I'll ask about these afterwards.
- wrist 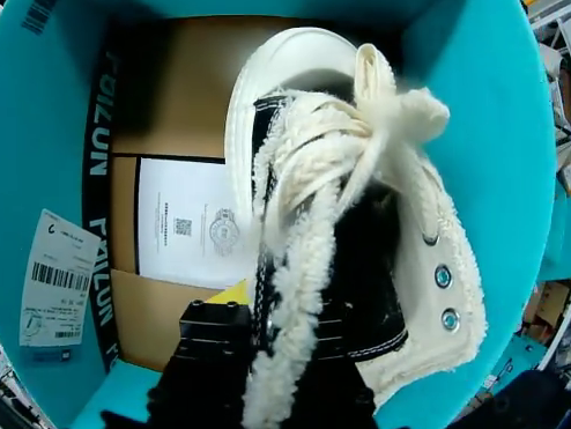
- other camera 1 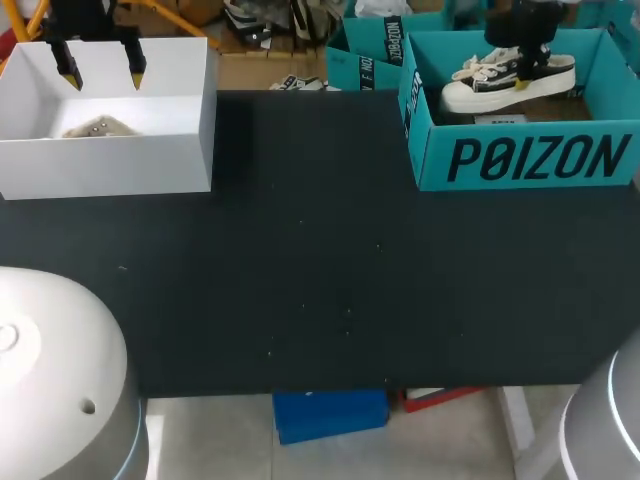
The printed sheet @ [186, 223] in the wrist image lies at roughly 19.7 centimetres from the camera.
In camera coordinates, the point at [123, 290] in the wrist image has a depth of 20.2 centimetres.
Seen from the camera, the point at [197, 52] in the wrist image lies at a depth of 16.9 centimetres.
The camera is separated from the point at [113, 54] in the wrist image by 14.8 centimetres.
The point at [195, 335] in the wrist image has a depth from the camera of 7.3 centimetres.
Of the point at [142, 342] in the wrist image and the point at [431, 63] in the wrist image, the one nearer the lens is the point at [431, 63] in the wrist image.
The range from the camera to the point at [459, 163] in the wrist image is 11.0 centimetres.
